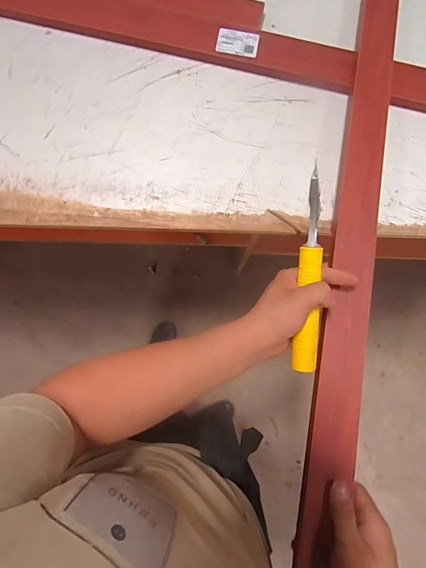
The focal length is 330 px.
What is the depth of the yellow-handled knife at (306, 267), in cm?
35.2
